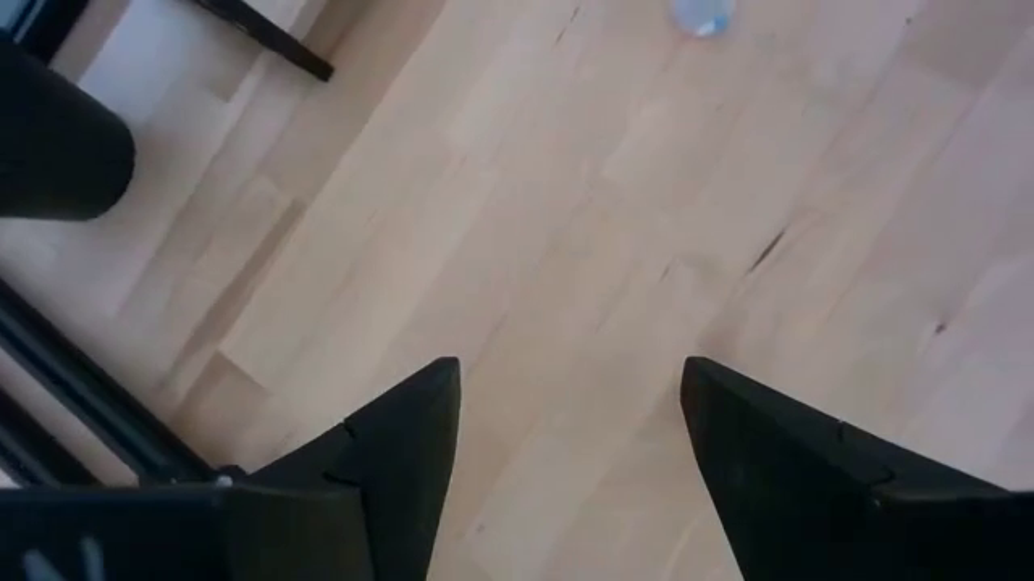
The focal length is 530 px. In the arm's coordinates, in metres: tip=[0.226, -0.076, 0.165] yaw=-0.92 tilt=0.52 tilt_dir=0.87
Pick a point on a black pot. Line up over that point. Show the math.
Black pot: pixel (67, 139)
Going straight down, the gripper lands at: (582, 382)
Error right in the image: about -0.296 m
Error up in the image: about 0.140 m
Image right, in the arm's axes = (cos(yaw), sin(yaw)) = (cos(-0.92), sin(-0.92)) = (0.606, -0.796)
Image up, in the arm's axes = (-sin(yaw), cos(yaw)) = (0.796, 0.606)
Move = error right * image right + error up * image up = -0.296 * (0.606, -0.796) + 0.140 * (0.796, 0.606) = (-0.068, 0.320) m
Goal = tip + move = (0.226, -0.076) + (-0.068, 0.320) = (0.158, 0.244) m
Distance to move = sqrt((-0.068)^2 + 0.320^2) = 0.327 m
Lined up before the move (within 0.02 m)? 0.327 >= 0.02, so no
